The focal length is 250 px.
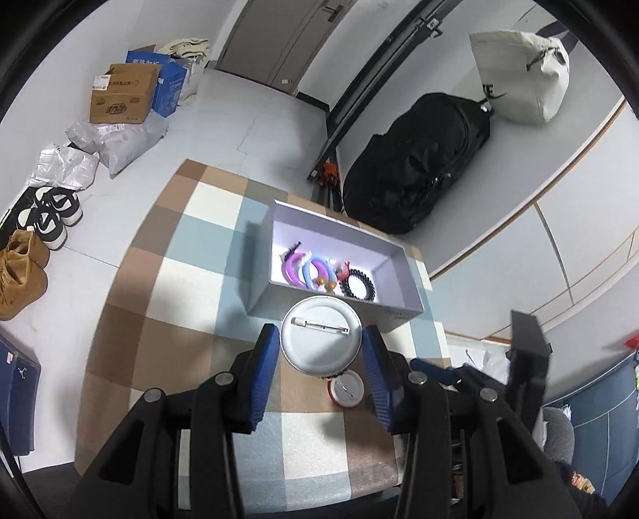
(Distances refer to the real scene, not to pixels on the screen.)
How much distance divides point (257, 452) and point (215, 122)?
146.7 cm

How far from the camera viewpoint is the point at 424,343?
0.327 metres

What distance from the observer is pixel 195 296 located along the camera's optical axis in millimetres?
205

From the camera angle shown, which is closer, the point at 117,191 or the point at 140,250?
the point at 140,250

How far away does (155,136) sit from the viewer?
75.5 cm

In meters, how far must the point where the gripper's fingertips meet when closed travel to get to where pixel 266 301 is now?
0.085

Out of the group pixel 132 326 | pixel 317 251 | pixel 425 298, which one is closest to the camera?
pixel 132 326

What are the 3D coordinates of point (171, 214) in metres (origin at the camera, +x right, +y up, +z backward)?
(-0.163, 0.063, -0.231)

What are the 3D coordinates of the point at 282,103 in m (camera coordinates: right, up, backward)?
(-0.307, 1.407, -1.696)

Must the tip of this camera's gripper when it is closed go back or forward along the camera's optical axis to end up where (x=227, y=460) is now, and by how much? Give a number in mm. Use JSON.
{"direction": "back", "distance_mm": 86}

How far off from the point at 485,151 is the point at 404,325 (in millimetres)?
483

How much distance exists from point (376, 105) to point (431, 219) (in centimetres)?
87.5

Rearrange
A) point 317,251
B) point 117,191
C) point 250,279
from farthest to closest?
1. point 117,191
2. point 317,251
3. point 250,279

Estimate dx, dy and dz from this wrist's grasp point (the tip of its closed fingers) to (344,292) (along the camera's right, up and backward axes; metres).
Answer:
(0.031, 0.010, -0.171)

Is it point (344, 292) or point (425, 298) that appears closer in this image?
point (344, 292)

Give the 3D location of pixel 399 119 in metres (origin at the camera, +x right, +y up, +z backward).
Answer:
(0.215, 0.409, -0.543)

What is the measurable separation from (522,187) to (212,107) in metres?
1.606

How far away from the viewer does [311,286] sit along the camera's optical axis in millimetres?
259

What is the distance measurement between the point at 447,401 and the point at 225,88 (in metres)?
2.156

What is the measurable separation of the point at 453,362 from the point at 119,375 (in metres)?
1.225

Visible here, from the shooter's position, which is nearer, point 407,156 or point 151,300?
point 151,300

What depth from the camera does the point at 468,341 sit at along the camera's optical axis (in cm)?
106.3

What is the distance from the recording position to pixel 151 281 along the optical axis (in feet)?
0.609

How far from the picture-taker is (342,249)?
0.306m

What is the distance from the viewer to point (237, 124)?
1.189m

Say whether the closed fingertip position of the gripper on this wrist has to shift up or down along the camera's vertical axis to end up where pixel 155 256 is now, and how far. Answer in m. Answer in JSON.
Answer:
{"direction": "up", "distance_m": 0.049}

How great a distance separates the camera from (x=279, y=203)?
0.236m
